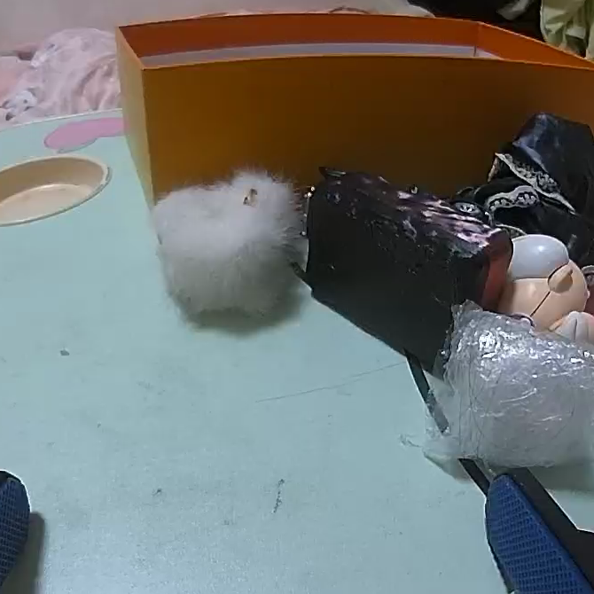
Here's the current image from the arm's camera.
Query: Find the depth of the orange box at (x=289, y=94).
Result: The depth is 19.0 cm.
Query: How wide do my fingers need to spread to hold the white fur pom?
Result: Approximately 4.6 cm.
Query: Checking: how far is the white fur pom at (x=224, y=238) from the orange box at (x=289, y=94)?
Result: 6.6 cm
